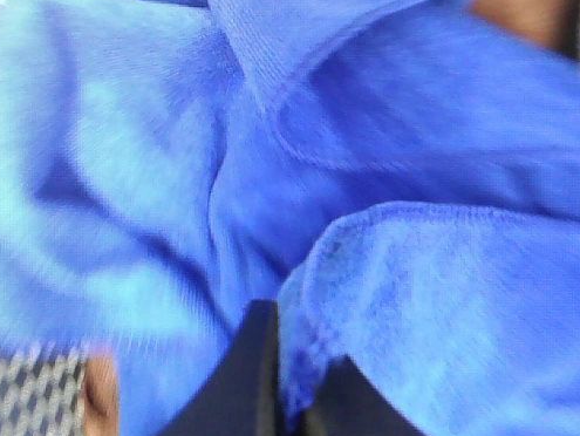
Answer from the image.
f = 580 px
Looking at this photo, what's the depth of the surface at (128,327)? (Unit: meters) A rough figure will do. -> 0.24
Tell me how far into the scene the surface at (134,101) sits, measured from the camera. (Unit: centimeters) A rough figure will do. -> 24
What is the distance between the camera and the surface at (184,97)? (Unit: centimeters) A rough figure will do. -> 24
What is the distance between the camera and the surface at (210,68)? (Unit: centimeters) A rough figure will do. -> 24
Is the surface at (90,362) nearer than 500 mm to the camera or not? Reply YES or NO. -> YES
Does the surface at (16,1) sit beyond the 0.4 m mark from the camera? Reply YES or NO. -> NO
